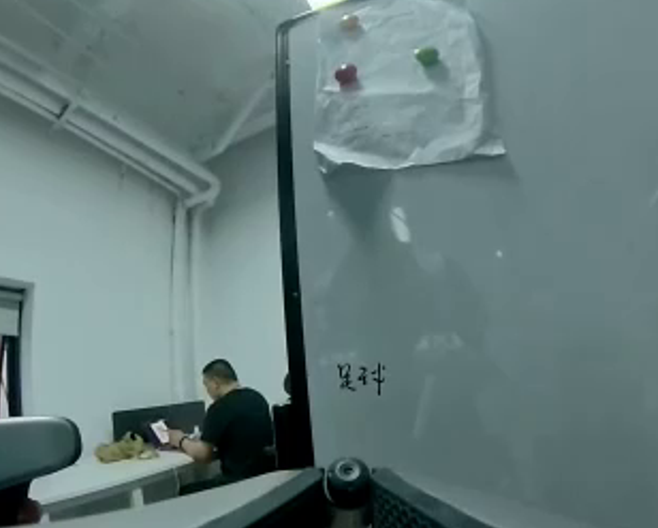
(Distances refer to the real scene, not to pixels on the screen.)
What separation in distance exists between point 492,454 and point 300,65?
0.528 m

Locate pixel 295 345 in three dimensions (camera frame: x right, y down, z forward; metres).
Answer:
(-0.036, 0.085, 0.329)

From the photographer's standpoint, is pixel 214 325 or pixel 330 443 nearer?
pixel 330 443

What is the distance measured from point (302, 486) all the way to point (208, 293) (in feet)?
9.546

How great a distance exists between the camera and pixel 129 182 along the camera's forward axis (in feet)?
8.124

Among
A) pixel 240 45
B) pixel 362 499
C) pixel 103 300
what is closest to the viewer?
pixel 362 499

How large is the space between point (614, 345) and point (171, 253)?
2994 mm

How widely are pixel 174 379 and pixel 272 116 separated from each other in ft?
8.020

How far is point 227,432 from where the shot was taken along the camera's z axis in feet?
5.165

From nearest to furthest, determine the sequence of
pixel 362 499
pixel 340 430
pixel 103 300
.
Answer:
pixel 362 499
pixel 340 430
pixel 103 300

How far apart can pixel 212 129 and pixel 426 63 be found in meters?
3.021

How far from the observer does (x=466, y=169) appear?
310 mm

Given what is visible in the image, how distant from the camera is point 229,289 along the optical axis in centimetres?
272.1

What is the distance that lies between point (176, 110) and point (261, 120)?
803mm

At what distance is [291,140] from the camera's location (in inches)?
15.77

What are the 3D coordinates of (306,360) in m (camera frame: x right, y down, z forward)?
(-0.024, 0.098, 0.321)

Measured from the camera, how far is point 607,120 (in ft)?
0.878

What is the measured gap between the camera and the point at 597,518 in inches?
7.00

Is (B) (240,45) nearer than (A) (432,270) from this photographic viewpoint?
No

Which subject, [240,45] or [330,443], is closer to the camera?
[330,443]

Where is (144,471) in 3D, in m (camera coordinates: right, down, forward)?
(-0.997, 1.047, 1.348)

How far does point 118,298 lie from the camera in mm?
2151

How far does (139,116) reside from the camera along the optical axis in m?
2.615
